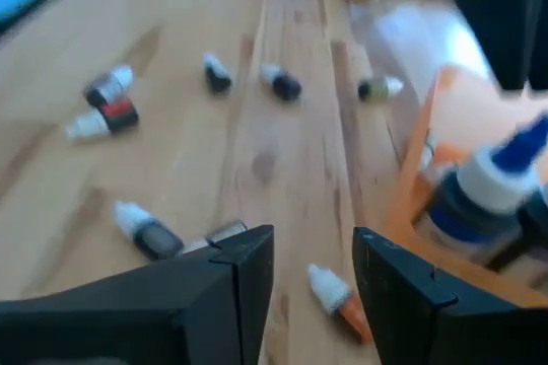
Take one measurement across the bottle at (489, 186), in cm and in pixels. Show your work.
Physical size ≈ 5.9 cm
Edges: (454, 250), (521, 130)
Size in pixels = √((521 − 454)² + (250 − 130)²) = 137 px
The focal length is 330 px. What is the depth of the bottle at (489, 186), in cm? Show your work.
Distance from the camera = focal length × physical size ÷ size in pixels = 330 × 5.9 ÷ 137 = 14.2 cm
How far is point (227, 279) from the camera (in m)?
0.061
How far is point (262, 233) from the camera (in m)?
0.098
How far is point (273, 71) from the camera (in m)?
0.301
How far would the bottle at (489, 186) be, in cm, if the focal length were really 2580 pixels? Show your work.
Distance from the camera = focal length × physical size ÷ size in pixels = 2580 × 5.9 ÷ 137 = 111.1 cm
